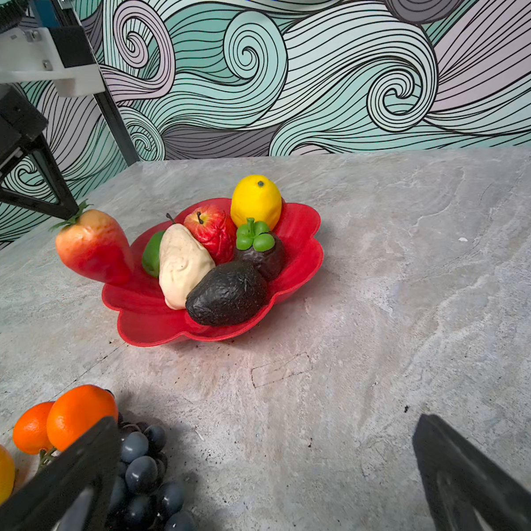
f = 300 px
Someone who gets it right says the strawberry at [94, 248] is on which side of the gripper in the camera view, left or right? left
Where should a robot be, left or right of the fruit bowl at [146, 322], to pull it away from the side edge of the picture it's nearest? right
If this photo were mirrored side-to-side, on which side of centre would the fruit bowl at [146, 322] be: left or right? right
